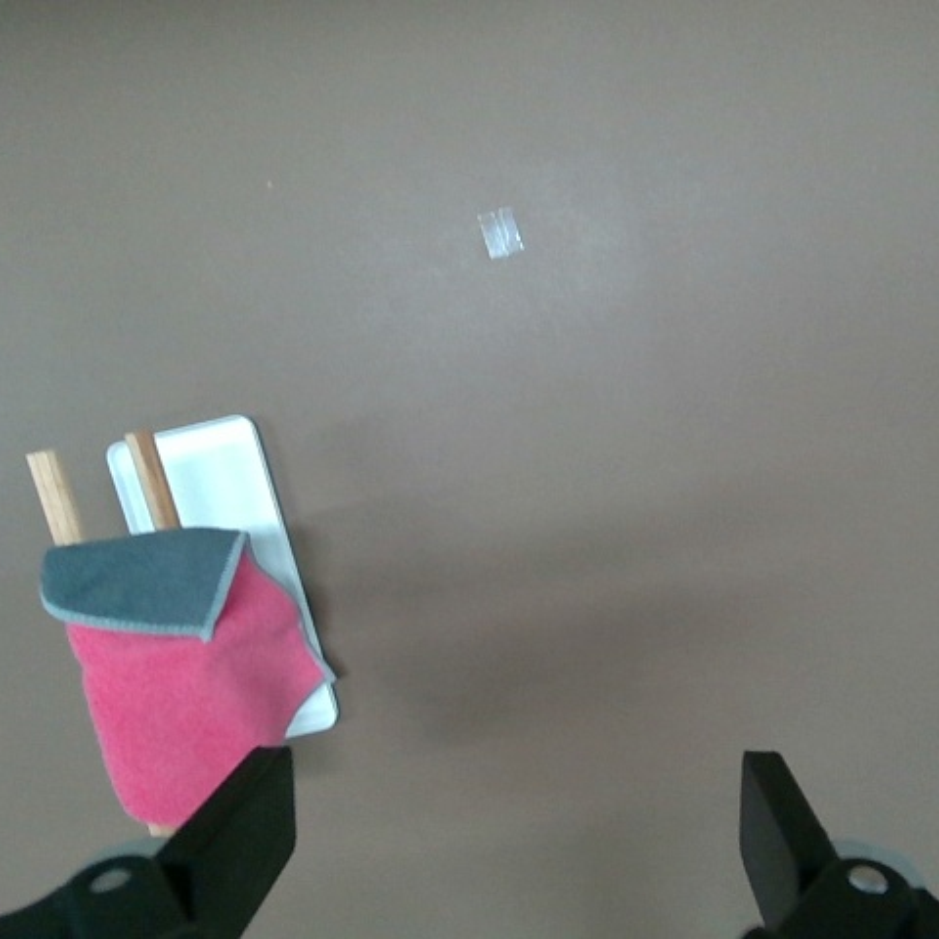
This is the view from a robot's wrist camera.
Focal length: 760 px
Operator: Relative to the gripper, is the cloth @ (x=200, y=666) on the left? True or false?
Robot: true
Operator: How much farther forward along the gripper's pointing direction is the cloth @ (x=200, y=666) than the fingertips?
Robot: Something like 11.0in.
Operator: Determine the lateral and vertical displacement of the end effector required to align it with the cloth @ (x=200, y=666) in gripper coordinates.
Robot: It's 8.3in to the left and 2.9in down.
